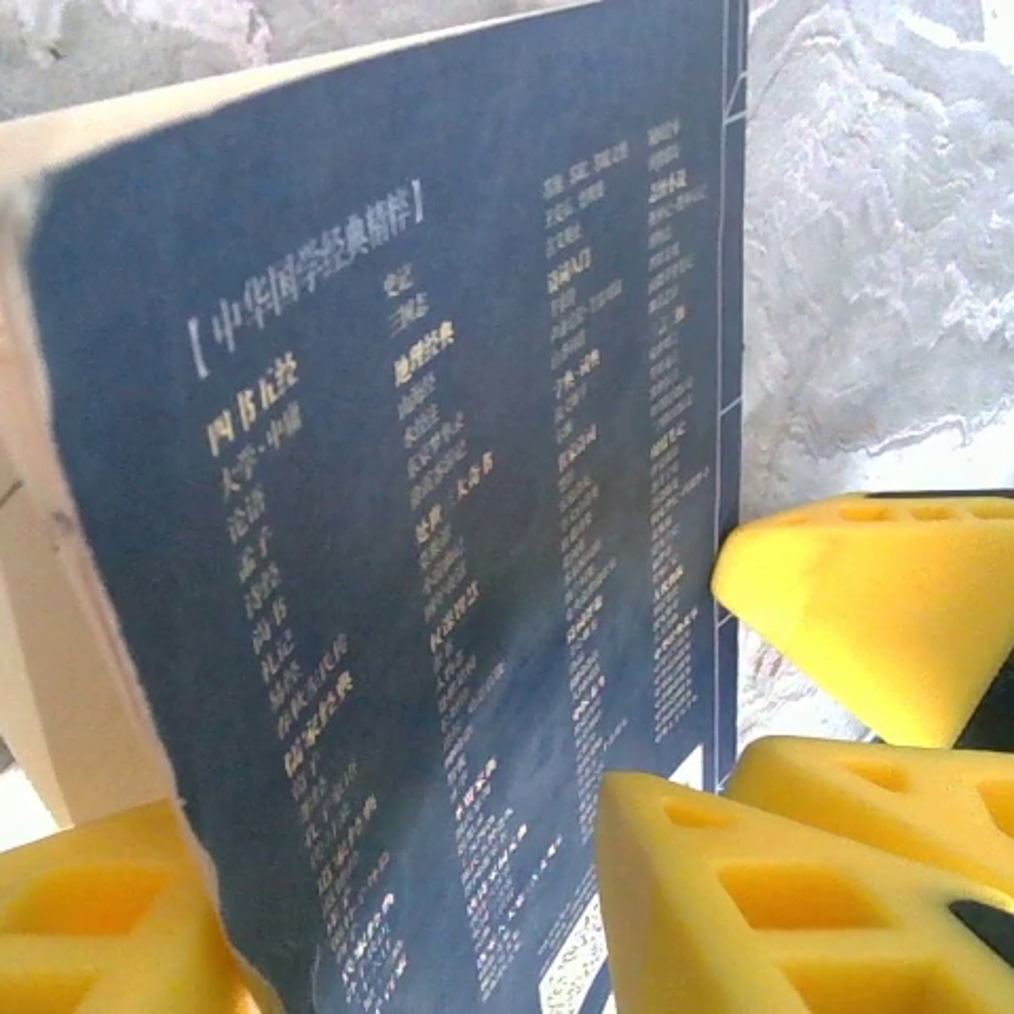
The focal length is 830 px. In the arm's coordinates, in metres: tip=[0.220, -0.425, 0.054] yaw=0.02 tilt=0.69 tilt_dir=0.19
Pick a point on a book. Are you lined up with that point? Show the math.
Book: pixel (377, 336)
Where the gripper would land if it went straight down: (434, 811)
Gap right in the image ≈ -0.009 m
Gap up in the image ≈ 0.055 m
Image right, in the arm's axes = (cos(yaw), sin(yaw)) = (cos(0.02), sin(0.02)) = (1.000, 0.020)
Image up, in the arm's axes = (-sin(yaw), cos(yaw)) = (-0.020, 1.000)
Move = gap right × image right + gap up × image up = -0.009 × (1.000, 0.020) + 0.055 × (-0.020, 1.000) = (-0.010, 0.055) m
New position = tip + move = (0.220, -0.425) + (-0.010, 0.055) = (0.210, -0.370) m
Length of the move = √((-0.010)² + 0.055²) = 0.056 m
Lined up (within 0.02 m)? 0.056 ≥ 0.02, so no
